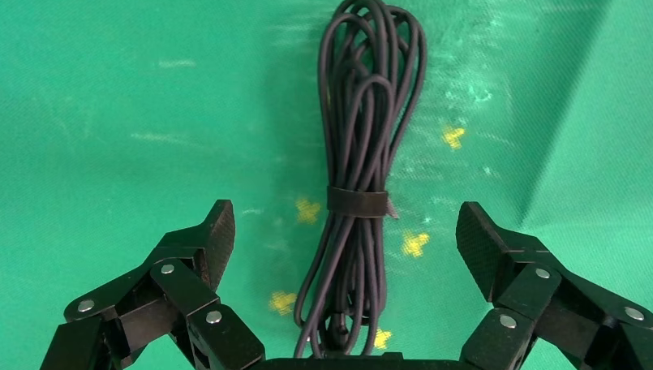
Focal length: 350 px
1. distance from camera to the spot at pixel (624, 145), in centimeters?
19.7 centimeters
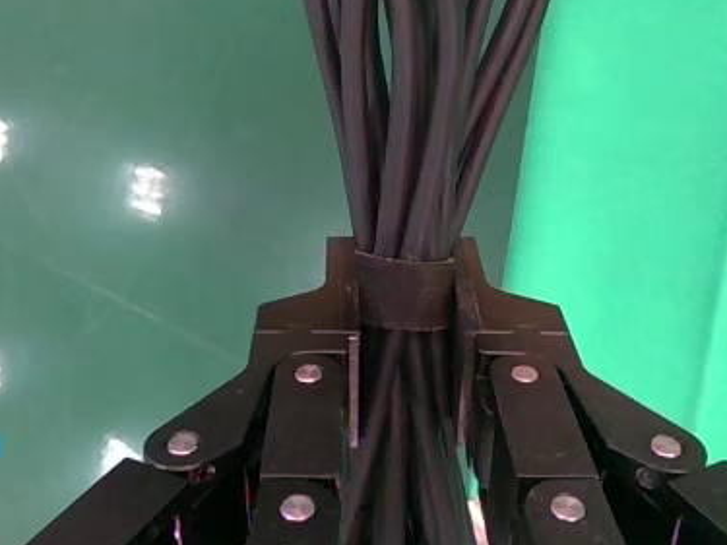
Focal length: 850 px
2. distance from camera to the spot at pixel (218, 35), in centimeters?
53.5 centimeters
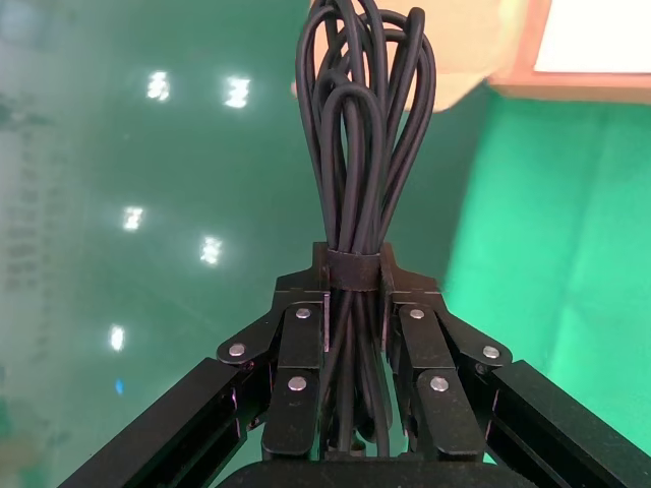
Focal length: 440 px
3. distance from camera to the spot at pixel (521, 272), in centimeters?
39.9 centimeters
